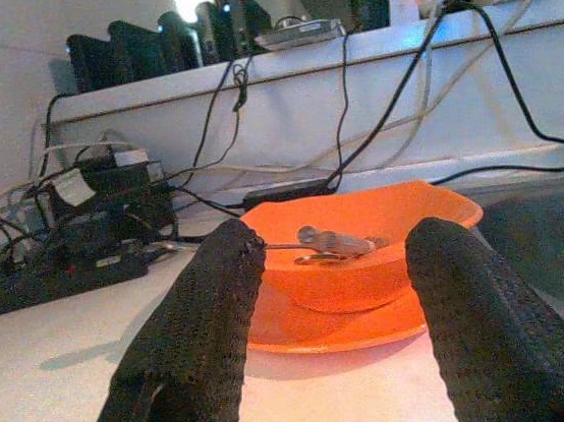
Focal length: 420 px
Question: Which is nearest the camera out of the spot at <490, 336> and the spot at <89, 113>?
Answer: Should be the spot at <490, 336>.

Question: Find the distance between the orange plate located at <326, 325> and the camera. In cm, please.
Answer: Around 26.3 cm.

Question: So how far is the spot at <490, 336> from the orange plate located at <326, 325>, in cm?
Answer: Best guess: 20.6 cm.

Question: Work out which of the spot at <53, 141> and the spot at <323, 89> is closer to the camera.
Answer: The spot at <323, 89> is closer.

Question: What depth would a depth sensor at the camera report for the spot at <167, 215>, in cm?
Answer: The camera is 65.3 cm from the spot at <167, 215>.

